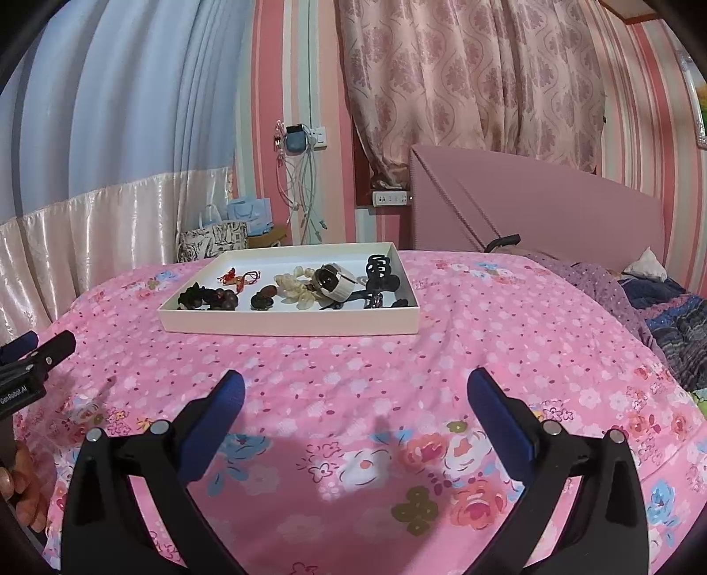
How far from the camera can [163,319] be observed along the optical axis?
0.29 metres

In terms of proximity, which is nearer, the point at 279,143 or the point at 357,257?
the point at 357,257

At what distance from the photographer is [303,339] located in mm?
290

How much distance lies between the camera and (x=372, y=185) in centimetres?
108.5

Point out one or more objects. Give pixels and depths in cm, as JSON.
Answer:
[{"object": "jewelry", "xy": [287, 290], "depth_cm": 37.0}, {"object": "tray", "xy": [287, 323], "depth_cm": 28.7}]

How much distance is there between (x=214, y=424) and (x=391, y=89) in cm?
118.6

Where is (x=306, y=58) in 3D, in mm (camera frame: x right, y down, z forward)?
(-209, -1002, 842)

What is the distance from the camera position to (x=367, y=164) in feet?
3.44

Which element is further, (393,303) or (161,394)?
(393,303)

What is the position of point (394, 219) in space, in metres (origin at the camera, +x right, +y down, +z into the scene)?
(0.171, -0.308, 1.143)

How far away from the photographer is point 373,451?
16.0 centimetres

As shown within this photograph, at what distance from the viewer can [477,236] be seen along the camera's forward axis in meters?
1.01

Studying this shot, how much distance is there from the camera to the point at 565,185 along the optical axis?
0.94 metres

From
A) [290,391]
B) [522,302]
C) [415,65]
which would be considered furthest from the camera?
[415,65]

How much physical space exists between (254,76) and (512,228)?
51.94 inches

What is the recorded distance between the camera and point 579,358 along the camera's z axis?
210 mm

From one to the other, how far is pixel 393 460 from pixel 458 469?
44mm

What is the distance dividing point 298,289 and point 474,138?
41.50 inches
